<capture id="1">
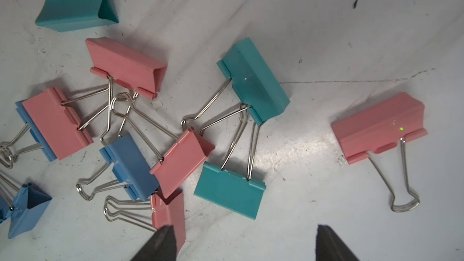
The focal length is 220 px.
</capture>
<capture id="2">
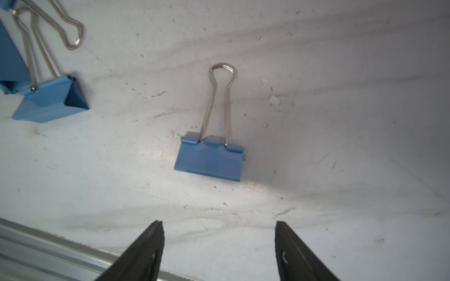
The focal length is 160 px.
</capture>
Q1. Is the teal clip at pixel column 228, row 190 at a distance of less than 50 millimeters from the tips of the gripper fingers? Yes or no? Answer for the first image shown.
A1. no

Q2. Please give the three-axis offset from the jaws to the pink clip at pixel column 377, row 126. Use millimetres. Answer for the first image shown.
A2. 81 millimeters to the right, 19 millimeters up, 57 millimeters forward

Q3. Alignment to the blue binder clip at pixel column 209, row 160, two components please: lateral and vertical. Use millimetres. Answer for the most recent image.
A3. 9 millimeters to the left, 22 millimeters up

